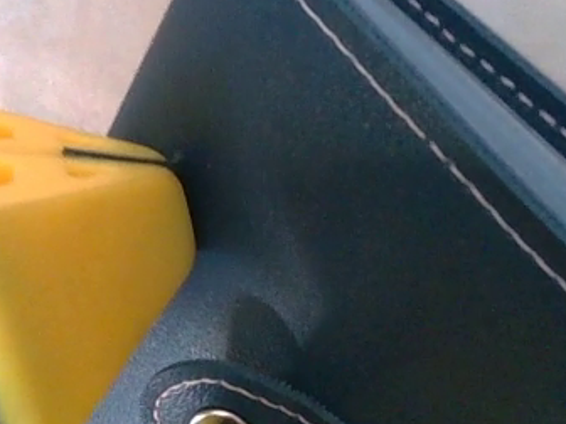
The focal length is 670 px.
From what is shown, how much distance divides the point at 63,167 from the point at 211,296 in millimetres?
28

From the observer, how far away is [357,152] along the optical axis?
7.1 cm

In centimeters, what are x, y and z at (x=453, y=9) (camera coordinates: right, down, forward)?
(2.0, -2.4, 7.8)

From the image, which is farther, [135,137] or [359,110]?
[135,137]

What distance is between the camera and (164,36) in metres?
0.09

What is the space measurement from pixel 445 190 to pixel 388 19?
2.3 cm

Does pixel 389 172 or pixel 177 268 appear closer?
pixel 389 172

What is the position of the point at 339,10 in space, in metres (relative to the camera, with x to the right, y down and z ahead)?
(0.006, -0.020, 0.068)

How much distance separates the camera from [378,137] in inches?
2.73

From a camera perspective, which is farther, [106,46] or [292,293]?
[106,46]

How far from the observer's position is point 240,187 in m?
0.08

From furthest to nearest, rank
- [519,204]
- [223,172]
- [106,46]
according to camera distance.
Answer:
[106,46] → [223,172] → [519,204]

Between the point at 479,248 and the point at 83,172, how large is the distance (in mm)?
47

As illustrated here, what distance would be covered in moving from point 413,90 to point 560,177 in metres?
0.02

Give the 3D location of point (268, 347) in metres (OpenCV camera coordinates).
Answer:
(-0.002, 0.018, 0.087)

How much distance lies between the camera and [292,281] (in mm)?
82

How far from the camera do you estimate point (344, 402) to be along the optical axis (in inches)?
3.25

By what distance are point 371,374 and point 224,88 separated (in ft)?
0.13

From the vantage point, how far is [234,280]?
0.09 m

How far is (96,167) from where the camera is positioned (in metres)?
0.08

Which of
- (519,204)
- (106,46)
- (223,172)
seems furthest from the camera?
(106,46)

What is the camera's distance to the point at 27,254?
0.07 m
